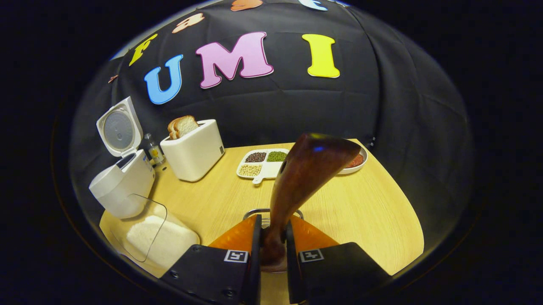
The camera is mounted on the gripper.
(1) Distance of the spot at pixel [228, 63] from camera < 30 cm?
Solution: No
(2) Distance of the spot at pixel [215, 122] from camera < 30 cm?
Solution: No
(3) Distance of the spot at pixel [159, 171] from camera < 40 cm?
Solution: No
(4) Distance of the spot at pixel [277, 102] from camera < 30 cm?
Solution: No
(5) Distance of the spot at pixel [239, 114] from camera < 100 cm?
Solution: Yes
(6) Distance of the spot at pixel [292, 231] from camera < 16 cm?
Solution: Yes
